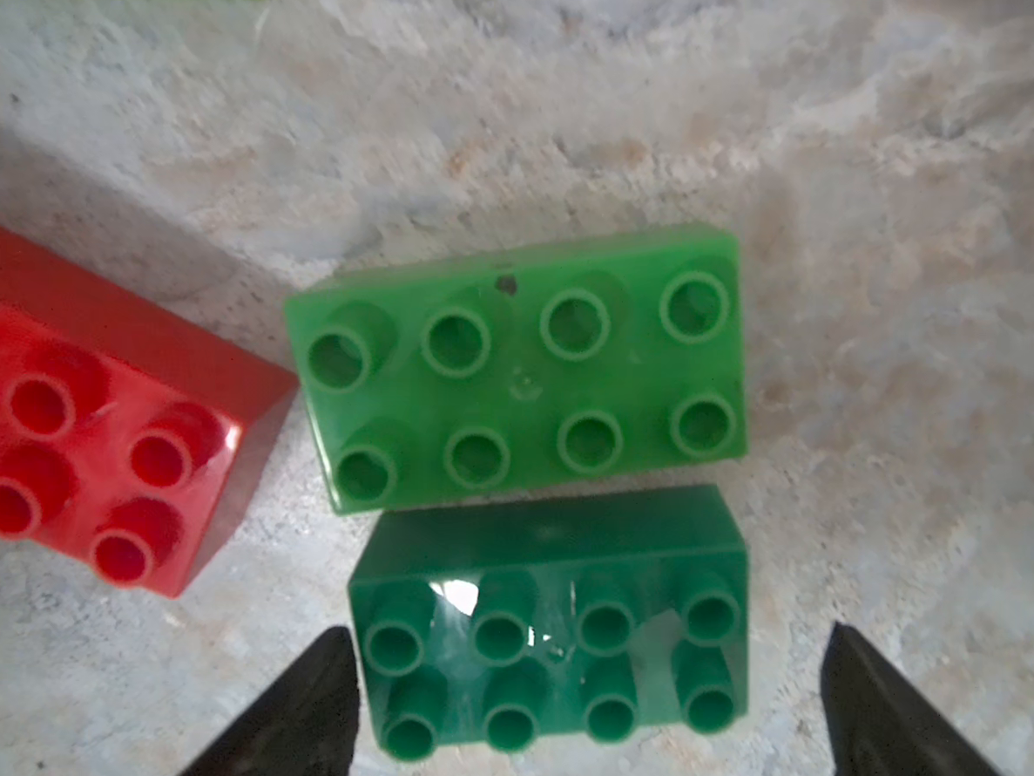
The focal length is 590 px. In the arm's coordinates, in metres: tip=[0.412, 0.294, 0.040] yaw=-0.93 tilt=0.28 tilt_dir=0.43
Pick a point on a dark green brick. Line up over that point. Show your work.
Dark green brick: at (549, 633)
Where the gripper would land: (586, 649)
Offset right in the picture ≈ -0.006 m
Offset up in the picture ≈ 0.002 m
Picture right, in the arm's axes = (cos(yaw), sin(yaw)) = (cos(-0.93), sin(-0.93)) = (0.598, -0.802)
Picture up, in the arm's axes = (-sin(yaw), cos(yaw)) = (0.802, 0.598)
Move = offset right × picture right + offset up × picture up = -0.006 × (0.598, -0.802) + 0.002 × (0.802, 0.598) = (-0.002, 0.006) m
Target = tip + move = (0.412, 0.294) + (-0.002, 0.006) = (0.410, 0.300) m
Length of the move = √((-0.002)² + 0.006²) = 0.006 m
Already lined up (within 0.02 m)? 0.006 < 0.02, so yes
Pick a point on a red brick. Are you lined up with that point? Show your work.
Red brick: at (15, 389)
Where the gripper would land: (586, 649)
Offset right in the picture ≈ -0.080 m
Offset up in the picture ≈ 0.042 m
Picture right, in the arm's axes = (cos(yaw), sin(yaw)) = (cos(-0.93), sin(-0.93)) = (0.598, -0.802)
Picture up, in the arm's axes = (-sin(yaw), cos(yaw)) = (0.802, 0.598)
Move = offset right × picture right + offset up × picture up = -0.080 × (0.598, -0.802) + 0.042 × (0.802, 0.598) = (-0.014, 0.089) m
Target = tip + move = (0.412, 0.294) + (-0.014, 0.089) = (0.398, 0.383) m
Length of the move = √((-0.014)² + 0.089²) = 0.090 m
Lined up (within 0.02 m)? 0.090 ≥ 0.02, so no
